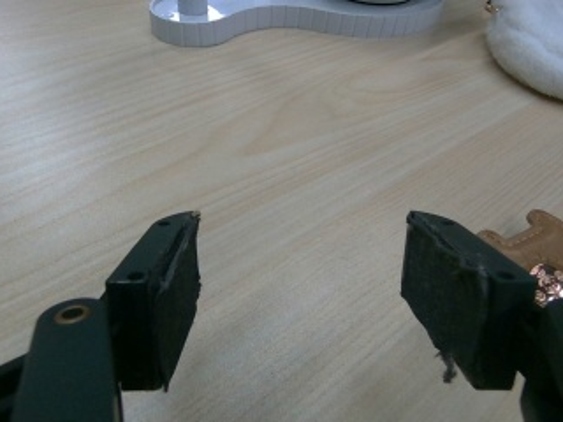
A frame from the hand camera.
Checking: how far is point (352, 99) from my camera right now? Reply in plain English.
Point (352, 99) sits about 8.7 in away.
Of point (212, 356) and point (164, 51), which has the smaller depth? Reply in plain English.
Point (212, 356), it seems.
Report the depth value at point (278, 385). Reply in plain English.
Maybe 4.4 in.
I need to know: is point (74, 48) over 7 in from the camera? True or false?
true
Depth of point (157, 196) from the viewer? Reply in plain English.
Roughly 6.2 in from the viewpoint.
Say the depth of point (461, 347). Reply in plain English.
It's about 3.0 in away.
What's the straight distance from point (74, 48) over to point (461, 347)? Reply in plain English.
Straight line: 10.4 in.
